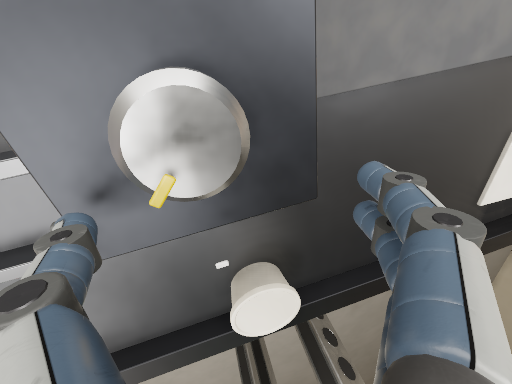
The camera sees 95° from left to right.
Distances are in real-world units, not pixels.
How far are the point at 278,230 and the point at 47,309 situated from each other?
29.8cm

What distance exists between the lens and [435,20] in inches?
9.90

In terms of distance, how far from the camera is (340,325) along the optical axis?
233.7 cm

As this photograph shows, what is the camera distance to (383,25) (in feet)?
0.786

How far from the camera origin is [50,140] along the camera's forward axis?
114mm

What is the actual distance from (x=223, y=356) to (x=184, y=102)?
96.46 inches

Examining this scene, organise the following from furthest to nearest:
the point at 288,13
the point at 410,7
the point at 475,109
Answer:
the point at 475,109
the point at 410,7
the point at 288,13

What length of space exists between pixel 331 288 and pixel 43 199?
0.423 m

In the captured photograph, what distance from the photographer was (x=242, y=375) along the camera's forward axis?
951 mm

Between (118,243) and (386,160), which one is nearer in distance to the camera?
(118,243)

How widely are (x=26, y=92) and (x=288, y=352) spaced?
9.130ft

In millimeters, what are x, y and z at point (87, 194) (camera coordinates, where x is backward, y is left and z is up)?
(-131, 94, -1)

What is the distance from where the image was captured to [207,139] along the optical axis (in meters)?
0.108

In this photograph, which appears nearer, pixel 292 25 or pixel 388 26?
pixel 292 25

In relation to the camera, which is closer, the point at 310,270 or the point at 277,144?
the point at 277,144

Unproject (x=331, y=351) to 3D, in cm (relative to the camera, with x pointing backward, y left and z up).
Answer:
(-73.9, -23.7, -50.1)

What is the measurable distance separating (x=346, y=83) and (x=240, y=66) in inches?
7.23

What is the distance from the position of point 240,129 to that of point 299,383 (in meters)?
3.528

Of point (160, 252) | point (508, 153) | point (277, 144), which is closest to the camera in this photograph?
point (277, 144)

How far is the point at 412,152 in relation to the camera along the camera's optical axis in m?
0.341

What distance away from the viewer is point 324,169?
31.5cm

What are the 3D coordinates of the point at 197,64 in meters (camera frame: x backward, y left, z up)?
(-0.115, 0.029, 0.062)

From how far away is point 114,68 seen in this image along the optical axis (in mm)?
107
